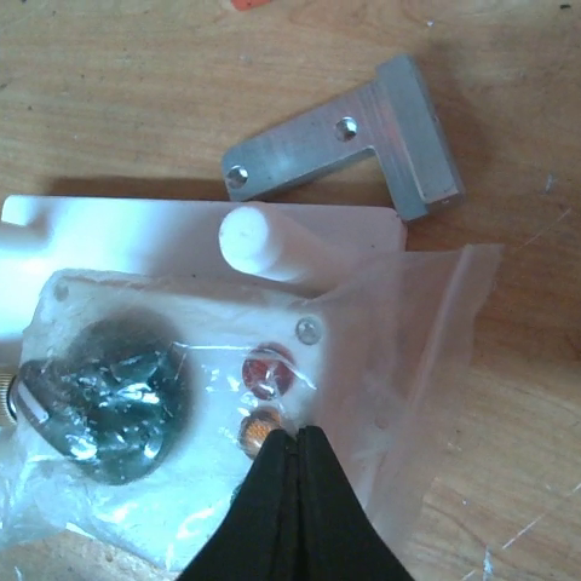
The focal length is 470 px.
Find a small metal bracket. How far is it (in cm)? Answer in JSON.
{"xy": [386, 120], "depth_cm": 14.2}
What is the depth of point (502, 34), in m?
0.144
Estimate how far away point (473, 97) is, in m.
0.146
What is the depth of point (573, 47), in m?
0.137
